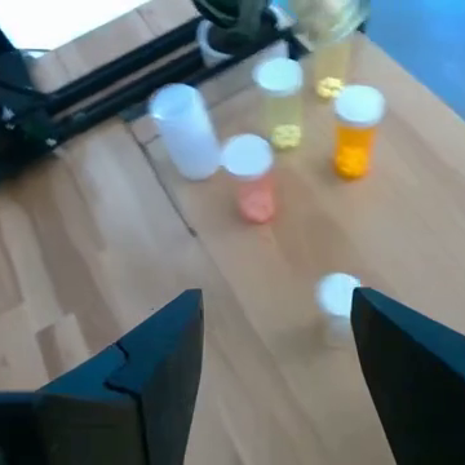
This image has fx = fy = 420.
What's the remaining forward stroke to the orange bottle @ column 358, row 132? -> 0.14 m
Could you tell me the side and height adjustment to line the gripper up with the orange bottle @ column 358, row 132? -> right by 0.05 m, up by 0.03 m
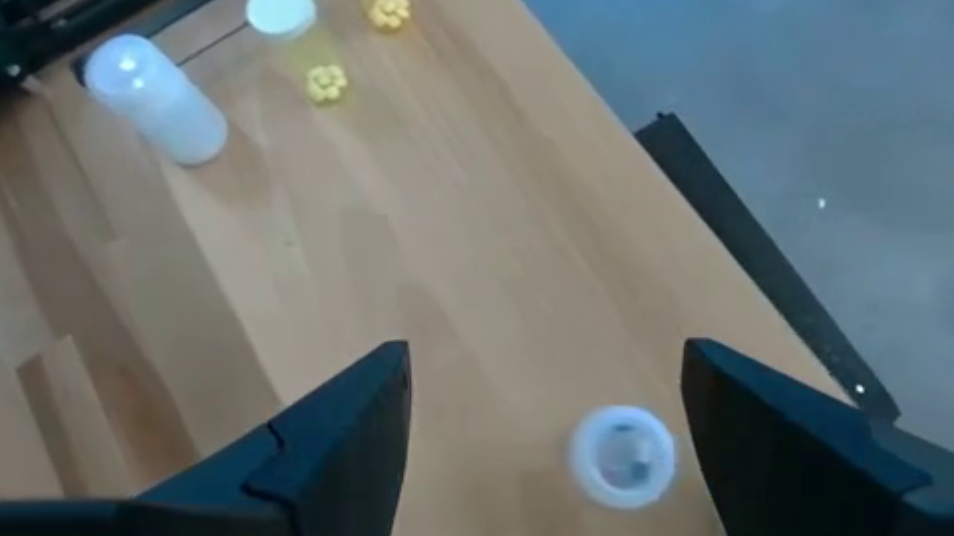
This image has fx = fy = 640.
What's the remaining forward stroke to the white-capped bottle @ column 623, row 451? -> 0.07 m
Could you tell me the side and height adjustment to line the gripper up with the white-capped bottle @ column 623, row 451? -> right by 0.03 m, down by 0.07 m
